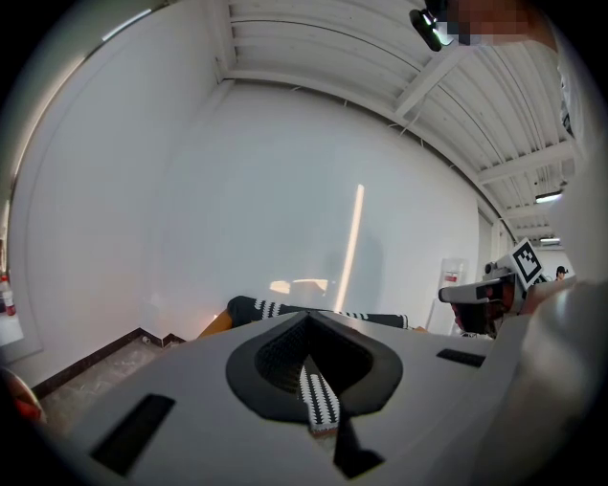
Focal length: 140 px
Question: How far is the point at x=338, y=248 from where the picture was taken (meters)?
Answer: Approximately 1.110 meters.

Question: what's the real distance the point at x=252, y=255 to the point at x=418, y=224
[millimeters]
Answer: Approximately 1590 millimeters.

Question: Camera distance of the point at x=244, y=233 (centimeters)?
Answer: Approximately 101.3 centimeters.

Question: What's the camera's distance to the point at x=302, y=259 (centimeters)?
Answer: Approximately 106.7 centimeters.

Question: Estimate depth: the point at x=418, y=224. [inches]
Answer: Approximately 48.8 inches.

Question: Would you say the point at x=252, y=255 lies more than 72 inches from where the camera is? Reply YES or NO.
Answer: NO.

